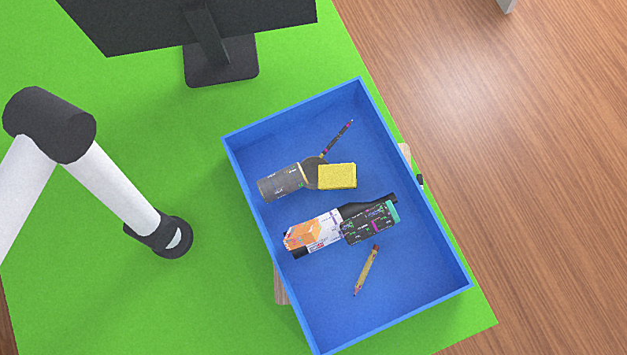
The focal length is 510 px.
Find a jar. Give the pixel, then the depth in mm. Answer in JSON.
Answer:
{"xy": [369, 223], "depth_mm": 1214}

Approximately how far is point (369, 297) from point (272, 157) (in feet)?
1.506

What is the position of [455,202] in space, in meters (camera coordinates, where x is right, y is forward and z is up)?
(0.587, 2.107, -0.104)

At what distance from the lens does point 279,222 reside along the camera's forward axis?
1.365 m

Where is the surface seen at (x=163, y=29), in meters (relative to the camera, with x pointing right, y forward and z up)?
(-0.393, 1.346, 0.388)

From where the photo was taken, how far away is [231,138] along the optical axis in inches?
52.62

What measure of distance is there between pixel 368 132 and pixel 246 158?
0.345 meters

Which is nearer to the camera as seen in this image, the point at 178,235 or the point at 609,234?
the point at 178,235

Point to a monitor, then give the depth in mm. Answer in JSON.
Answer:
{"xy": [189, 24], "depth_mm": 1297}

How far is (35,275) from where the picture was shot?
1.371 metres

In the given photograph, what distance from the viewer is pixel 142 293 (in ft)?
4.389

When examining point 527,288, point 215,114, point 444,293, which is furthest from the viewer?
point 527,288

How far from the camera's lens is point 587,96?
2203 mm

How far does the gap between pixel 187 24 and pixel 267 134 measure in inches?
13.85

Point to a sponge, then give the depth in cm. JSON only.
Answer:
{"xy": [337, 176], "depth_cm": 131.2}

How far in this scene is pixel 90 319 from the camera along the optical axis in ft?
4.357

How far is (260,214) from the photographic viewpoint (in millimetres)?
1375

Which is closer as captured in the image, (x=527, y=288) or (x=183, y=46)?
(x=183, y=46)

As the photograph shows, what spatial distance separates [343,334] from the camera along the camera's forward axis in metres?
1.270

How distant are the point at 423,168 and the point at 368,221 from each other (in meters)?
1.014

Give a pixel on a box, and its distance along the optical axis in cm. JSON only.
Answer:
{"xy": [302, 234], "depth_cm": 118.5}
